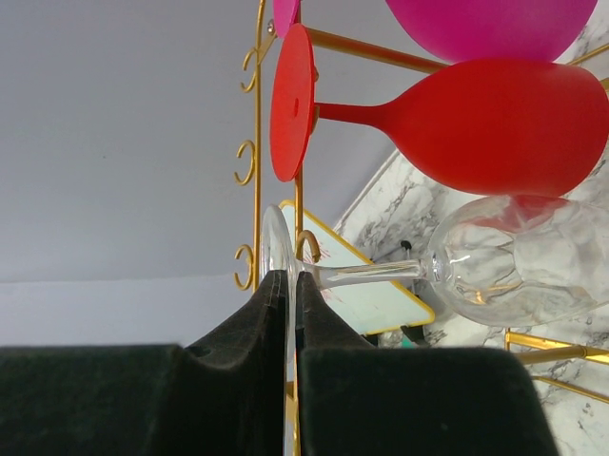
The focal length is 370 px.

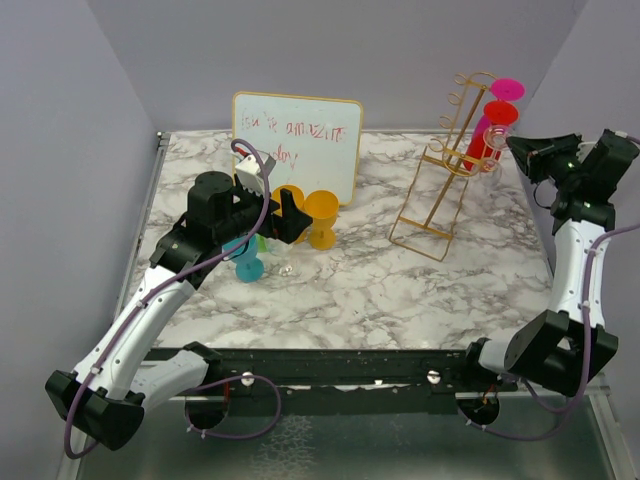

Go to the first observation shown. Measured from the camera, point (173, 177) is 25.9 inches away.
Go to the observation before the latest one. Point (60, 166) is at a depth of 22.7 inches.
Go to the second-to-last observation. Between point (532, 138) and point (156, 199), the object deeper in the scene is point (156, 199).
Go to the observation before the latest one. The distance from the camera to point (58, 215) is 27.2 inches.
